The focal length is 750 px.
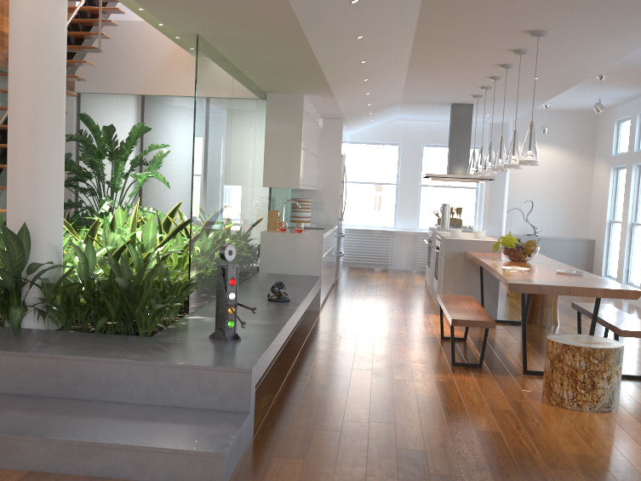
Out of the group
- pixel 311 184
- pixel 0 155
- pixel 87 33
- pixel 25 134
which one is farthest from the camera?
pixel 311 184

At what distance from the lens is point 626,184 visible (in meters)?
10.5

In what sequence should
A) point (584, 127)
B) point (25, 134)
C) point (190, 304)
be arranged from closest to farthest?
point (25, 134) → point (190, 304) → point (584, 127)

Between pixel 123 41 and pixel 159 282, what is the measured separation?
463 cm

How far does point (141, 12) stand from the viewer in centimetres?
644

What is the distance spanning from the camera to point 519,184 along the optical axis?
12247mm

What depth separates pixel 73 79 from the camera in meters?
6.78

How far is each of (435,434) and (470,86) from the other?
5.48 metres

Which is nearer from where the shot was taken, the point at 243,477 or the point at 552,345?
the point at 243,477

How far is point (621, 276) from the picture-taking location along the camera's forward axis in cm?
1043

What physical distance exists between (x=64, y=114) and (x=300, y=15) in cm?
154

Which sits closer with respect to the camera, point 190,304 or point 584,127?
point 190,304

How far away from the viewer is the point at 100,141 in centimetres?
758

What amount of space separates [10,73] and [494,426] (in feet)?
11.3

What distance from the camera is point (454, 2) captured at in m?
4.97

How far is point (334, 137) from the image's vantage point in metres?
10.4

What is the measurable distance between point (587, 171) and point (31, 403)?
1039cm

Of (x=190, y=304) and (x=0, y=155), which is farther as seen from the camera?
(x=0, y=155)

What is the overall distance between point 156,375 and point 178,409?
0.21 m

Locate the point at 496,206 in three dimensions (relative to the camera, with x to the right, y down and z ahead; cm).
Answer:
(295, -57, 1275)

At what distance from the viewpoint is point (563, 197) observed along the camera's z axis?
481 inches

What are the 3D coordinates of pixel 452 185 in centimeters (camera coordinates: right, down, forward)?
(225, -94, 1301)

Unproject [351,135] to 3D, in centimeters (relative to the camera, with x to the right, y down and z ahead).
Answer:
(53, -178, 1296)
